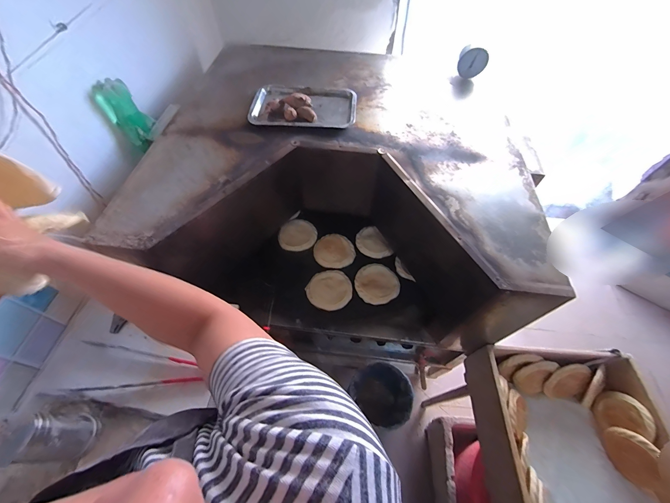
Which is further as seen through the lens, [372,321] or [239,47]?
[239,47]

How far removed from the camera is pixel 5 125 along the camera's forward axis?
56.7 cm

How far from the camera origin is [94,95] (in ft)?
2.436

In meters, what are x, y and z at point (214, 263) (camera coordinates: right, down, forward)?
(-0.352, 0.036, 0.847)

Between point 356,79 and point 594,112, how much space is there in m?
2.000

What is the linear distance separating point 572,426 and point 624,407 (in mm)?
145

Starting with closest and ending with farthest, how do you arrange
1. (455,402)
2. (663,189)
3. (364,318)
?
(364,318)
(455,402)
(663,189)

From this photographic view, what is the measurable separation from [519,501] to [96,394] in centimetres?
100.2

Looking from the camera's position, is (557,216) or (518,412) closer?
(518,412)

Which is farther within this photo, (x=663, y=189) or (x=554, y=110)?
(x=554, y=110)

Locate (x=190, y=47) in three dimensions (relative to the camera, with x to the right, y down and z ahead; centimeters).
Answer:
(-61.7, -87.1, 124.0)

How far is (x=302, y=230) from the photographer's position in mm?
1022

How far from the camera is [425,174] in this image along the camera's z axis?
29.09 inches

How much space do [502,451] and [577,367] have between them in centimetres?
35.0

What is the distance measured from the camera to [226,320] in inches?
14.01

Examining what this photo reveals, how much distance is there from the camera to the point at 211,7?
3.884ft

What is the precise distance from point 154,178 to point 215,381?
2.046 feet

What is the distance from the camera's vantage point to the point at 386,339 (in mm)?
964

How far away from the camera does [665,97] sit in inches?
63.03

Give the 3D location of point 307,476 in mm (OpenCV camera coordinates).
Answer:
(-16, 130, 168)

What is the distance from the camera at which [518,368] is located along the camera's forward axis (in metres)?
0.871

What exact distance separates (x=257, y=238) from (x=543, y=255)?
76.5 cm

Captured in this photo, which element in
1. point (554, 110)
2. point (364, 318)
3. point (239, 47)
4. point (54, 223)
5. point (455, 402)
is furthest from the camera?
point (554, 110)
